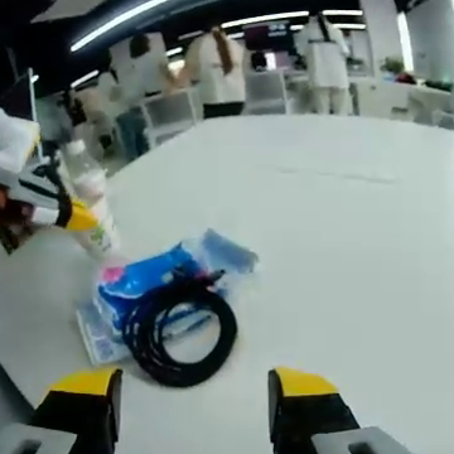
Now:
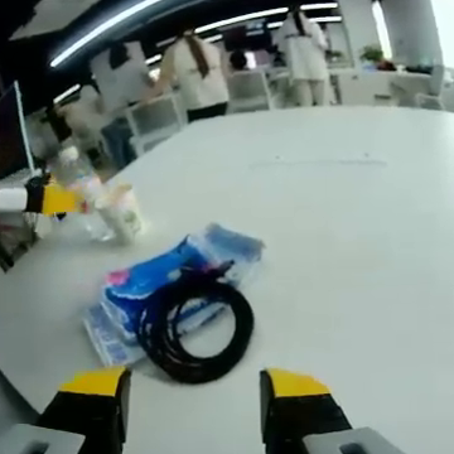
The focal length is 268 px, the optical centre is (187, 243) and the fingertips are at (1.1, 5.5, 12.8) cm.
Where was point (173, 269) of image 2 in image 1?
[166, 271]
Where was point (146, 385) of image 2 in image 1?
[132, 385]
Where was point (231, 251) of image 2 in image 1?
[224, 260]
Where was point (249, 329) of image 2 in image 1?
[232, 339]
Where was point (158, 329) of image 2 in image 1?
[145, 330]
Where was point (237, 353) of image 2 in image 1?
[219, 361]
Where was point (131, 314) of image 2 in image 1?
[121, 313]
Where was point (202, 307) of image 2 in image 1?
[189, 312]
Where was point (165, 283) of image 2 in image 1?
[157, 285]
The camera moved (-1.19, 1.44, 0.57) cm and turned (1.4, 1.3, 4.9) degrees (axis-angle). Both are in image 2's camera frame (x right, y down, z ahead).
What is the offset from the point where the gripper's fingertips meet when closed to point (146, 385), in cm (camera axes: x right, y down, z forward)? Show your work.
In image 1: (132, 385)
Lens distortion: too large to triangulate
Depth by eye ≈ 21.9 cm
Right of the camera ≈ -3.7 cm
Down from the camera ≈ 13.0 cm
Offset = (right, down, depth) - fingertips = (-3.7, 13.0, 21.9) - (1.1, 5.5, 12.8) = (-4.8, 7.5, 9.1) cm
Between the fingers? no
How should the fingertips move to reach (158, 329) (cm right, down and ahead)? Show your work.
In image 1: (145, 330)
Lens distortion: small
Without the rotation = (145, 330) rotated by (-1.4, -1.3, -4.9) degrees = (146, 341)
Shift in x = 146 - 158 = -12 px
Pixels from centre = 146 - 187 = -41 px
Depth = (focal length × move right - pixels from centre × move ahead) / shift = (268 × (-1.19) - (-41) × 0.57) / (-12) = (-318.92 - (-23.37)) / (-12) = -295.55 / (-12) = 24.6 cm
Right of the camera ≈ -2.8 cm
Down from the camera ≈ 8.3 cm
Offset = (right, down, depth) - fingertips = (-2.8, 8.3, 24.6) - (1.1, 5.5, 12.8) = (-3.9, 2.8, 11.8) cm
Between the fingers? no
